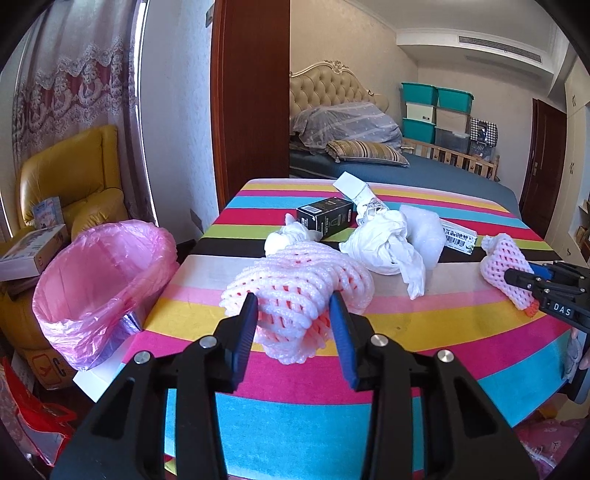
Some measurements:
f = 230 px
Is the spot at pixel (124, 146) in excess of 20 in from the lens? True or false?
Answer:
true
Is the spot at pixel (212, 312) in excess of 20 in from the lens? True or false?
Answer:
false
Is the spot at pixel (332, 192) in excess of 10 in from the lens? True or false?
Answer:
true
